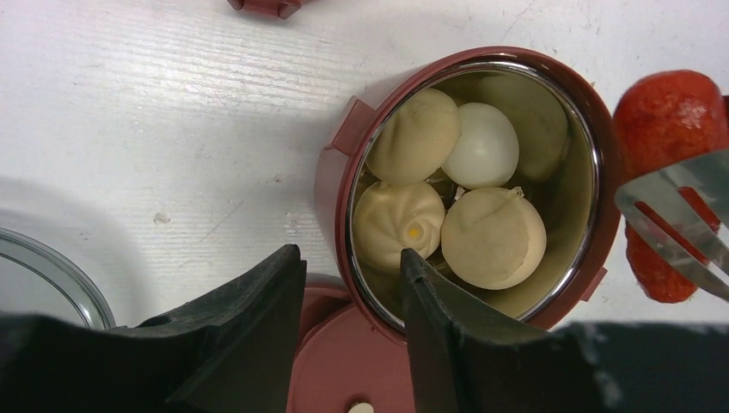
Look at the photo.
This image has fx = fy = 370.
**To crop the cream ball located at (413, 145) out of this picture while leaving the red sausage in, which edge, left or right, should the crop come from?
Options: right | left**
left

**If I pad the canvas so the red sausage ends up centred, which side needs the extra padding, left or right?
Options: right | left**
right

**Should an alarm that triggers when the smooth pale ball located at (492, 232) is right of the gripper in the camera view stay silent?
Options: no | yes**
no

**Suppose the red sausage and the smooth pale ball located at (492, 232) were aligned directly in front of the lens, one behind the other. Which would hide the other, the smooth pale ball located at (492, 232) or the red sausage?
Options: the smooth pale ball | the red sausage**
the red sausage

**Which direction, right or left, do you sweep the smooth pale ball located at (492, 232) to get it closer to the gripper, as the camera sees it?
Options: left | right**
left

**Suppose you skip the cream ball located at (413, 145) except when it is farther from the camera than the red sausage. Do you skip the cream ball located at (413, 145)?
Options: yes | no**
no

